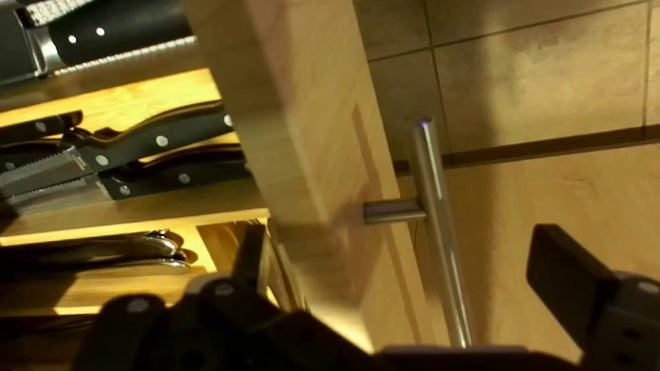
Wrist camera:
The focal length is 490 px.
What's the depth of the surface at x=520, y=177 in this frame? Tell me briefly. About 87.4 centimeters from the camera.
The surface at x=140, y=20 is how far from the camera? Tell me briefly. Around 22.3 centimeters.
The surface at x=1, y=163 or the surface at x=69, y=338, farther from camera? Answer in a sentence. The surface at x=69, y=338 lies farther out.
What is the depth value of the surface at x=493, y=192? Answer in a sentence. It's about 86.9 centimeters away.
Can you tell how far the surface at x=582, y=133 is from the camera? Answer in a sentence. Its depth is about 92.0 centimeters.
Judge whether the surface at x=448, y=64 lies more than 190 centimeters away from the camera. no
